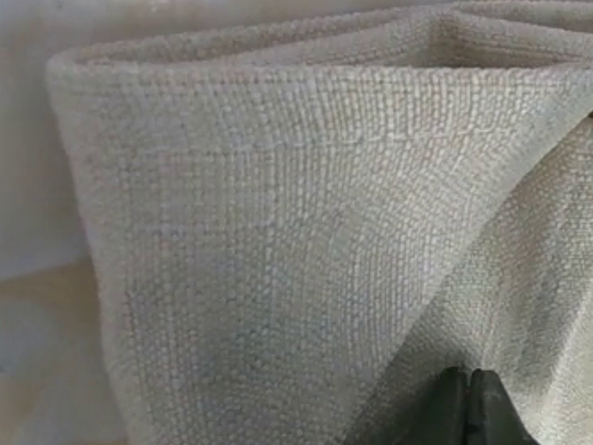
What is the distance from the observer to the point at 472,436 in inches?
4.17

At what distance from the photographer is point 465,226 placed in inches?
4.53

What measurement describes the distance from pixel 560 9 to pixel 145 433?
0.094 m

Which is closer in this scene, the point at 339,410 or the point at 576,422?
the point at 339,410

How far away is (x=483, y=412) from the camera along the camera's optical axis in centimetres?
11.4

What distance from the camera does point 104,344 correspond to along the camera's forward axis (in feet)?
0.345

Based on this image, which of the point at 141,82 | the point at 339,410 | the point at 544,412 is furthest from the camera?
the point at 544,412

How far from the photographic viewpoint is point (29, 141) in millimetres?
100

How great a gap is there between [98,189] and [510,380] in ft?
0.275

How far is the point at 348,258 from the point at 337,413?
26 mm

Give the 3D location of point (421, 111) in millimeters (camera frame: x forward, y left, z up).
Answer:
(101, -16, 14)

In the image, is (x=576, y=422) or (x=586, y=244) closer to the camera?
(x=586, y=244)

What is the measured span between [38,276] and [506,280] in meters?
0.072

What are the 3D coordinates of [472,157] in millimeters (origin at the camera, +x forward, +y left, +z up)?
(107, -25, 9)

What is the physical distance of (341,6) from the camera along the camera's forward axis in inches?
4.54

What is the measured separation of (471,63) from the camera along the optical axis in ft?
0.388

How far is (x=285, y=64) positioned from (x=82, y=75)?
0.024m

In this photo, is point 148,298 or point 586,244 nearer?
point 148,298

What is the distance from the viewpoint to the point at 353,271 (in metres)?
0.108

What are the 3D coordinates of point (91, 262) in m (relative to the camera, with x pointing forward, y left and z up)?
(0.108, 0.026, -0.005)

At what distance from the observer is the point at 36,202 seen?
10.2cm

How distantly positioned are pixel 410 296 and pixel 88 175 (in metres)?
0.048

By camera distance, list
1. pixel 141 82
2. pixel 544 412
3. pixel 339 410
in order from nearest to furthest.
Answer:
pixel 141 82
pixel 339 410
pixel 544 412
